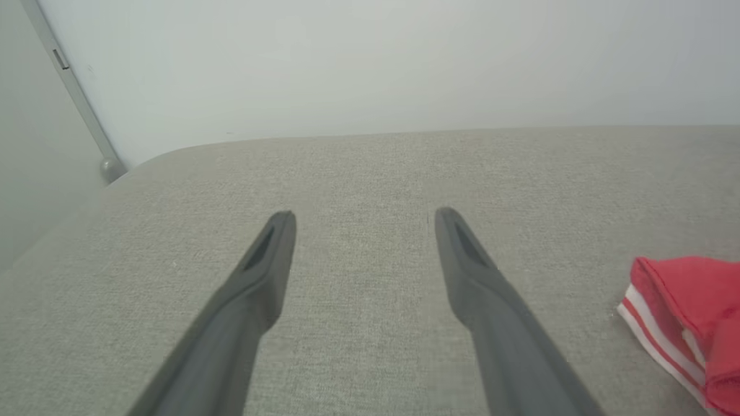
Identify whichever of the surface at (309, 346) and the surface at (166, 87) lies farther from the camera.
The surface at (166, 87).
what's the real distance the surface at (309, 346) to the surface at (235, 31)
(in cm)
About 58.8 cm.
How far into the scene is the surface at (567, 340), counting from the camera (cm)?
About 19.6 cm.
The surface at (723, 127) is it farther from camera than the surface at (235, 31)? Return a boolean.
False
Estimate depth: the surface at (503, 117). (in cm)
About 62.2 cm.
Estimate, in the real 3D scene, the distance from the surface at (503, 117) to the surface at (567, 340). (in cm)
About 50.6 cm.
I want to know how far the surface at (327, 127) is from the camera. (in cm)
About 68.7 cm.
